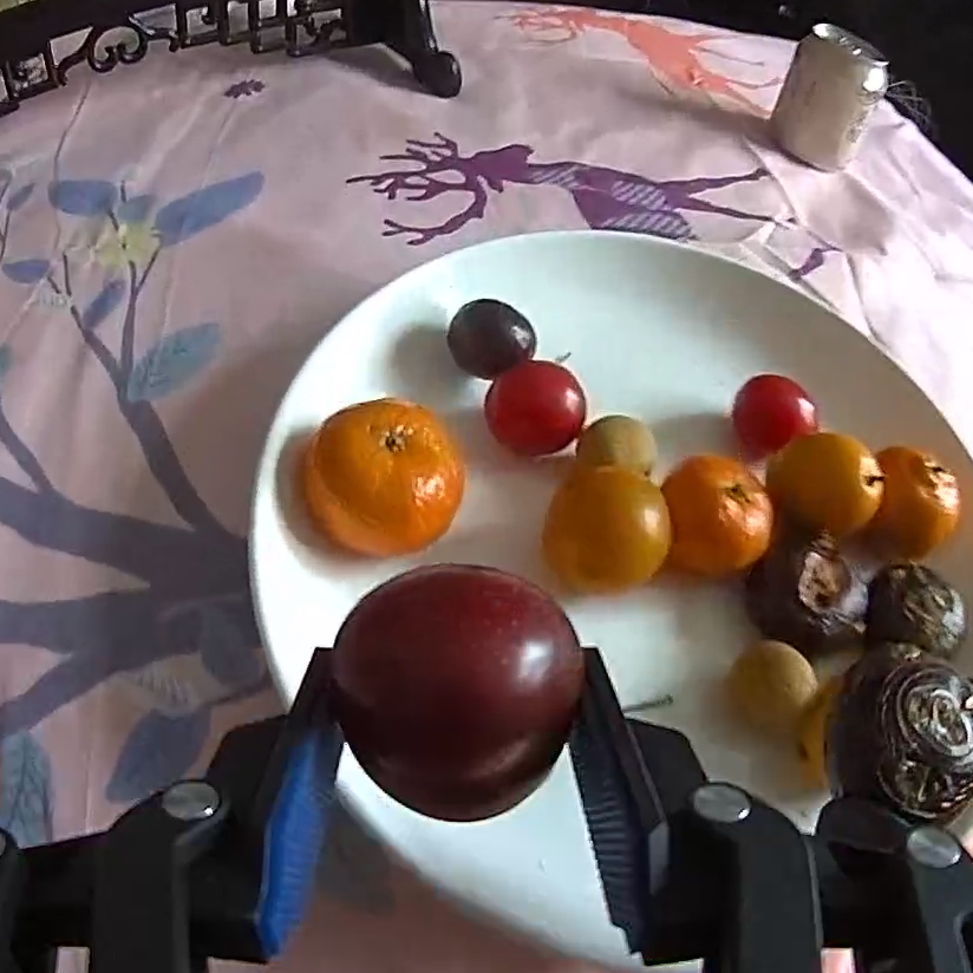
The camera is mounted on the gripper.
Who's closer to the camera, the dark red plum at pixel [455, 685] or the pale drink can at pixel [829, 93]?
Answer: the dark red plum
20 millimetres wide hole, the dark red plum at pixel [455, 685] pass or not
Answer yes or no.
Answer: no
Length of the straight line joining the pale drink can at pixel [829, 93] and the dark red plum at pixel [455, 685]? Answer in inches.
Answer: approximately 18 inches
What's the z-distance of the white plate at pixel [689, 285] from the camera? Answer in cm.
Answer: approximately 27 centimetres
